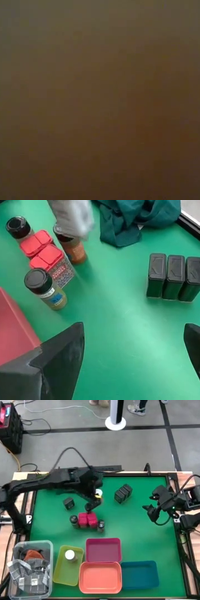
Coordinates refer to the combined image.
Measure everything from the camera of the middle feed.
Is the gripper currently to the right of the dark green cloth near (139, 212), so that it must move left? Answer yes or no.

no

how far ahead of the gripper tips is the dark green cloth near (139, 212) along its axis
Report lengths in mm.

The dark green cloth near (139, 212): 393 millimeters.

